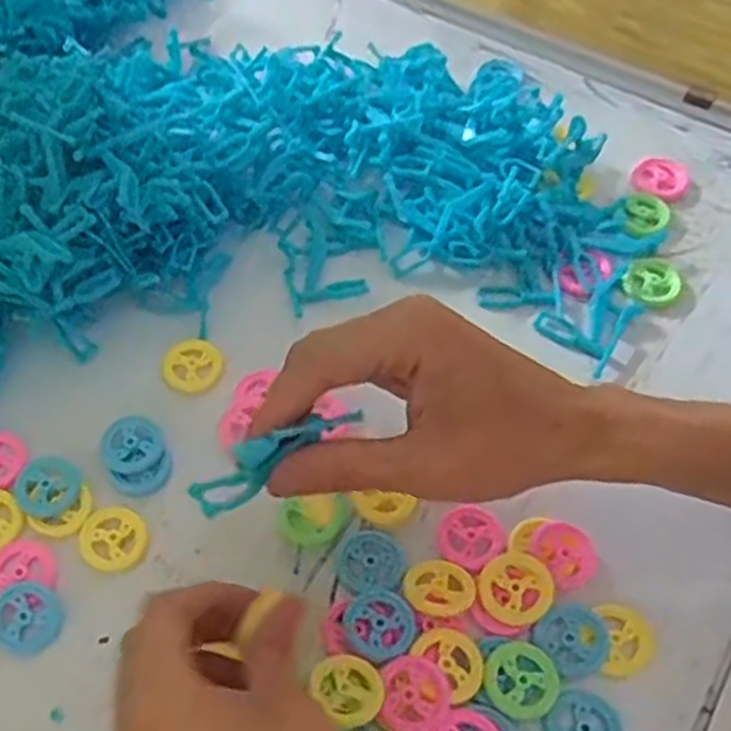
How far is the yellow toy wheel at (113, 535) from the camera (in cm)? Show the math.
Endpoints: (77, 540), (149, 539)
Real span ≈ 3.3 cm
Apparent span = √((149 - 77)² + (540 - 539)²) = 72 px
Focal length ≈ 810 px
Distance = focal length · real span / apparent span = 810 · 3.3 / 72 = 37.1 cm
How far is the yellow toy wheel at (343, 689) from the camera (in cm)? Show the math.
Endpoints: (347, 654), (347, 730)
Real span ≈ 3.1 cm
Apparent span = 730 - 654 = 76 px
Distance = focal length · real span / apparent span = 810 · 3.1 / 76 = 33.0 cm
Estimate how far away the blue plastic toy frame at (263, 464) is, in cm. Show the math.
Endpoints: (208, 518), (349, 412)
Real span ≈ 6.1 cm
Apparent span = √((349 - 208)² + (518 - 412)²) = 176 px
Distance = focal length · real span / apparent span = 810 · 6.1 / 176 = 28.1 cm
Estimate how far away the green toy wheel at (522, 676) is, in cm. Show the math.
Endpoints: (522, 640), (522, 723)
Real span ≈ 3.4 cm
Apparent span = 723 - 640 = 83 px
Distance = focal length · real span / apparent span = 810 · 3.4 / 83 = 33.2 cm
